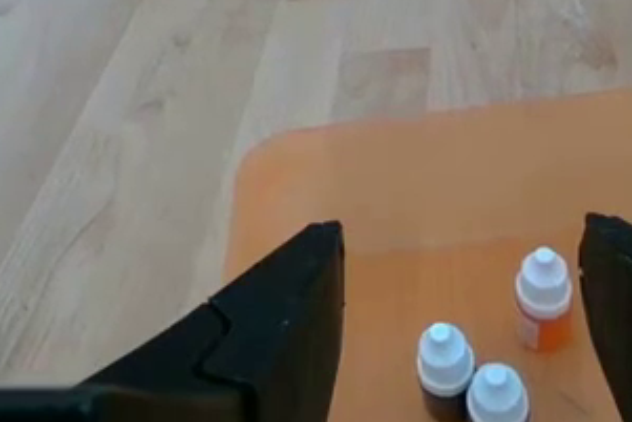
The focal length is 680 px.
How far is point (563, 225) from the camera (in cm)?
27.2
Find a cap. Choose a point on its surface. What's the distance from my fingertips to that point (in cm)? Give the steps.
Where the fingertips would meet: pixel (457, 235), depth ≈ 11.0 cm
Cap: pixel (446, 362), depth ≈ 20.1 cm
Ahead = object depth - fingertip depth = 20.1 - 11.0 = 9.1 cm
Right of the fingertips ≈ 0.5 cm
Down from the fingertips ≈ 5.4 cm
Distance = sqrt(ahead^2 + right^2 + down^2) = sqrt(9.1^2 + 0.5^2 + 5.4^2) = 10.6 cm
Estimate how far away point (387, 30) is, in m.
0.380
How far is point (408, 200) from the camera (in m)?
0.262
